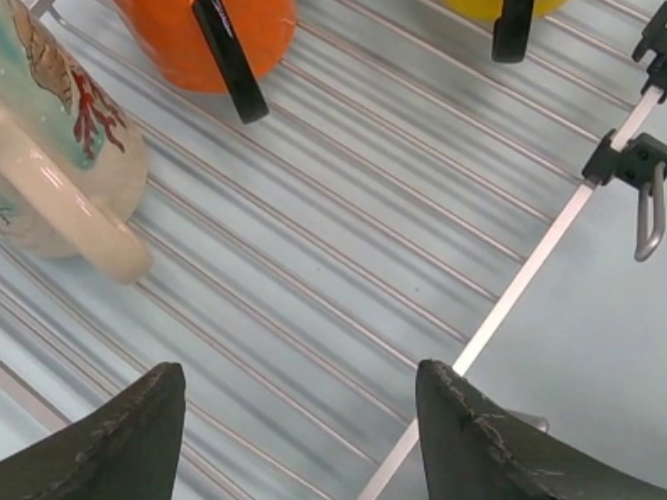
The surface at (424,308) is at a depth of 13.9 inches.
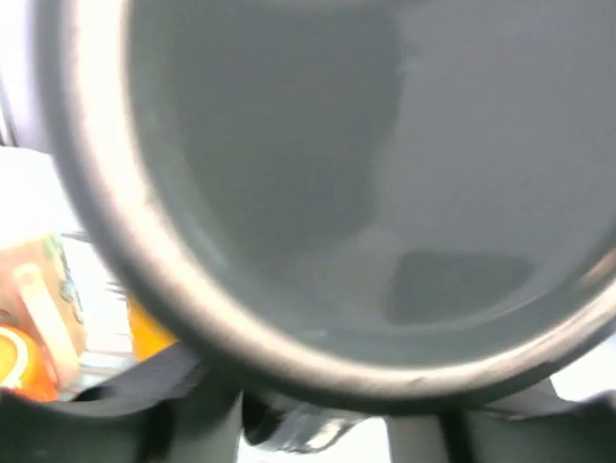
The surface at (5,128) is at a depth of 33.5 inches.
